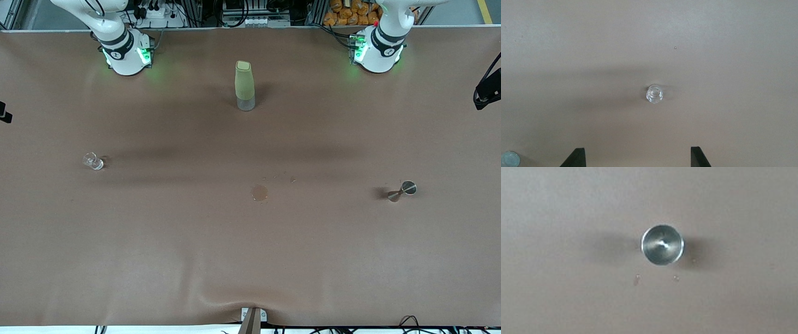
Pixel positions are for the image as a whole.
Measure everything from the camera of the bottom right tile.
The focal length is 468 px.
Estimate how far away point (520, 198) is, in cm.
65.4
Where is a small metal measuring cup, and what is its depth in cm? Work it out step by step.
Location: (661, 243)
Opposite edges: (644, 254), (682, 235)
Apparent size = √((682 − 644)² + (254 − 235)²) = 42 px
Real size ≈ 5.8 cm
Depth = focal length × real size / apparent size = 468 × 5.8 / 42 = 64.6 cm
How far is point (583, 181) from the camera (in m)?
0.647
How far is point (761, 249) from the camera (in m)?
0.647
